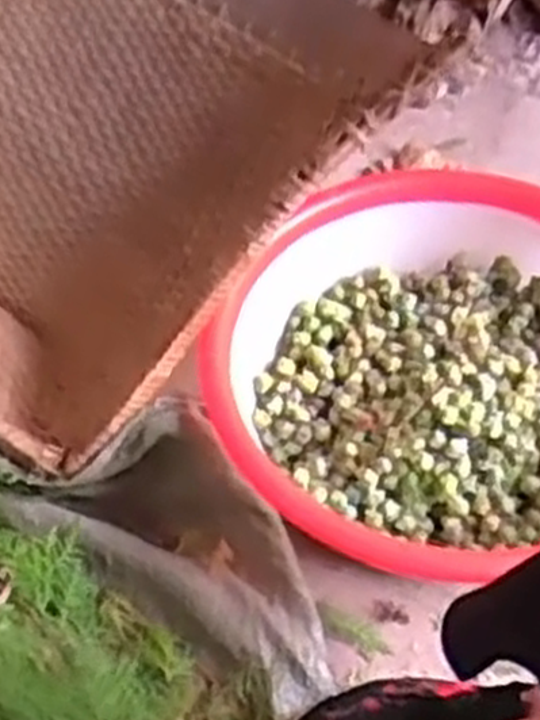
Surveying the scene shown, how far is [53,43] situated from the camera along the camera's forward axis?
34.24 inches

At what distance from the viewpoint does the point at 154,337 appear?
89.2cm

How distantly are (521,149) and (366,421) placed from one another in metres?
0.401

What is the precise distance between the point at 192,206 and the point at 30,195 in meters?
0.146

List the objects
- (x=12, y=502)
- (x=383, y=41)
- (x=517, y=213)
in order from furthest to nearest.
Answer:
1. (x=517, y=213)
2. (x=12, y=502)
3. (x=383, y=41)

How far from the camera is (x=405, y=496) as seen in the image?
30.92 inches

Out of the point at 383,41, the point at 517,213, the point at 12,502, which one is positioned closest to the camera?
the point at 383,41

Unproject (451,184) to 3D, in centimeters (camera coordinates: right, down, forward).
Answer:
(14.8, -14.3, 88.6)

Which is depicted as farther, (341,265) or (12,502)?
(341,265)

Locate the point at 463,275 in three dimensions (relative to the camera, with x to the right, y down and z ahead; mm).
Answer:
(160, -70, 898)

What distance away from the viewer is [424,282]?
912 millimetres

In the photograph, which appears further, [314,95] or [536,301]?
[536,301]

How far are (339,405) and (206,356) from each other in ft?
0.424

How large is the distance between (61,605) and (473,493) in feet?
1.006

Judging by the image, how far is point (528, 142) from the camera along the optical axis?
1080 mm

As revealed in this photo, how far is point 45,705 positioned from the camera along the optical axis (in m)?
0.678

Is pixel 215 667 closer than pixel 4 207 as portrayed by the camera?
Yes

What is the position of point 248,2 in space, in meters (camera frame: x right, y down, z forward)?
(-0.016, -0.265, 0.802)

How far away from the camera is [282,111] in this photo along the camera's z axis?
31.43 inches

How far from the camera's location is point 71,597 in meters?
0.758

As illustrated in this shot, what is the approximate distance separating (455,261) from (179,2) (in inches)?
12.02

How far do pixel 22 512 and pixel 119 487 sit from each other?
76 mm

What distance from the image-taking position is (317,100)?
30.29 inches
